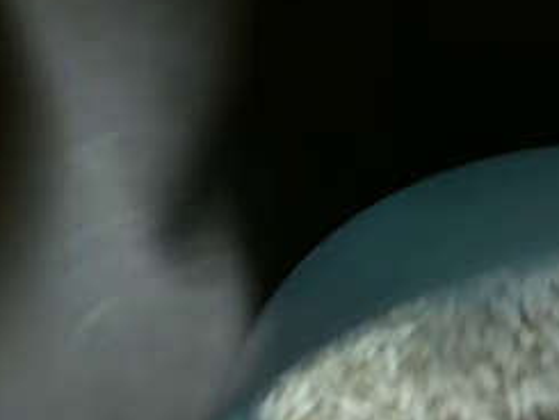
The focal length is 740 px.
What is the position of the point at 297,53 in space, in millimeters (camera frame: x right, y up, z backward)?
(2, 22, -106)

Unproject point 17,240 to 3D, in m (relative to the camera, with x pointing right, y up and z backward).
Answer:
(-0.044, -0.005, -0.120)

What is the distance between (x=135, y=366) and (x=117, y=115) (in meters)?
0.047

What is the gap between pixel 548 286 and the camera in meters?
0.111

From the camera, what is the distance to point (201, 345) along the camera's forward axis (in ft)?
0.419

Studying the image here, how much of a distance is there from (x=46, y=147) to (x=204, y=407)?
2.17 inches

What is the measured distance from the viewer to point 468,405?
0.388 ft

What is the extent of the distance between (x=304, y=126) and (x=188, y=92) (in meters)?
0.018

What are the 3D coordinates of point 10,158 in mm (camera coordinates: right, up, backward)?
(-43, 8, -114)

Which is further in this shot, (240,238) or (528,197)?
(240,238)

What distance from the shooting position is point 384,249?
0.093 m

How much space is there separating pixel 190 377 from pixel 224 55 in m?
0.058

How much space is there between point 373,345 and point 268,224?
25 mm

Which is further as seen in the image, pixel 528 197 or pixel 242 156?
pixel 242 156

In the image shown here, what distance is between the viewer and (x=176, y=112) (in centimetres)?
11.0

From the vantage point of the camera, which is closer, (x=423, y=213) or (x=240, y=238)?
(x=423, y=213)

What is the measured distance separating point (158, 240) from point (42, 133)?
25mm

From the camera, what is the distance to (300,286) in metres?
0.106

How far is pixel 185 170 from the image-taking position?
11.4 cm

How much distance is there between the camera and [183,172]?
0.114m

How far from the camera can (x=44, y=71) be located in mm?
108
